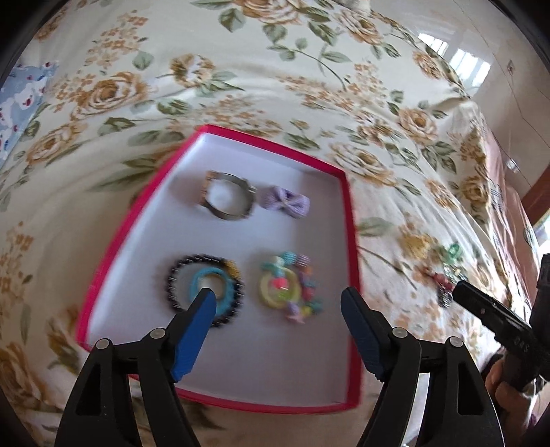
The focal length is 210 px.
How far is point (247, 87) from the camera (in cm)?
41.9
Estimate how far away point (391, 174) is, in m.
0.40
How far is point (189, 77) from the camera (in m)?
0.35
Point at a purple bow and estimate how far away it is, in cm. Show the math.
Location: (279, 197)
Endpoints: (265, 195), (308, 209)
Size in pixels = √((308 − 265)² + (209 − 195)²) = 45 px
Real size ≈ 5.4 cm
Distance = focal length × real size / size in pixels = 210 × 5.4 / 45 = 25.2 cm
